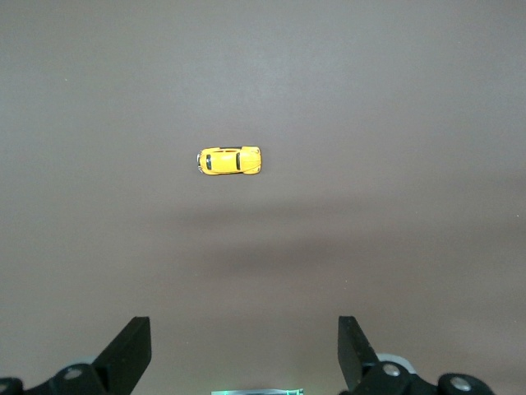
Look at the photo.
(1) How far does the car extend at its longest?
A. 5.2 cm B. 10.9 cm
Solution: B
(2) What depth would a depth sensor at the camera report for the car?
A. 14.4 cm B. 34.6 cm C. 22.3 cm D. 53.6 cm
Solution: D
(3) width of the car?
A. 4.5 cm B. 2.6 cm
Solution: A
